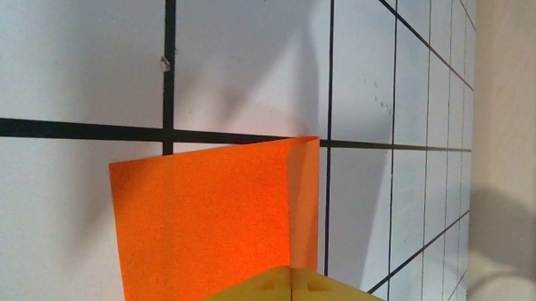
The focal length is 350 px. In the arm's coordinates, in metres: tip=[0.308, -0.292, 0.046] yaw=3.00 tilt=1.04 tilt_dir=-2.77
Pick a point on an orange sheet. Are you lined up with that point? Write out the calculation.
Orange sheet: pixel (209, 218)
Where the gripper would land if lowered straight down: (222, 269)
Gap right in the image ≈ -0.004 m
Gap up in the image ≈ 0.017 m
Image right, in the arm's axes = (cos(yaw), sin(yaw)) = (cos(3.00), sin(3.00)) = (-0.990, 0.141)
Image up, in the arm's axes = (-sin(yaw), cos(yaw)) = (-0.141, -0.990)
Move = gap right × image right + gap up × image up = -0.004 × (-0.990, 0.141) + 0.017 × (-0.141, -0.990) = (0.002, -0.017) m
Goal = tip + move = (0.308, -0.292) + (0.002, -0.017) = (0.310, -0.309) m
Distance to move = √(0.002² + (-0.017)²) = 0.017 m
Lined up (within 0.02 m)? 0.017 < 0.02, so yes
